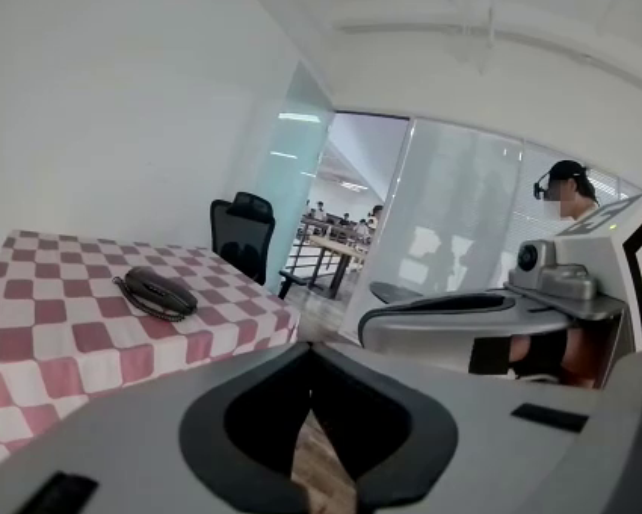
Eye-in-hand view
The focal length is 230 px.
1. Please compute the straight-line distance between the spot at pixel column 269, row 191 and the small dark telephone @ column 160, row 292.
Looks like 1.72 m.
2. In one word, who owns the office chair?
Unknown
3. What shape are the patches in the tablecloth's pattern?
They are roughly square.
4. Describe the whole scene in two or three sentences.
A tilted view shows a white-walled room with a table under a checked cloth, a dark telephone on the cloth and a black office chair behind it. On the right, a person in a black cap stands beside grey and white equipment. An open doorway between glass panels leads to a larger room with tables and more people.
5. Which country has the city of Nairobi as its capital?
Nairobi is the capital of Kenya.
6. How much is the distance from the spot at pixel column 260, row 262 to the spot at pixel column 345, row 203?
approx 2.12 m
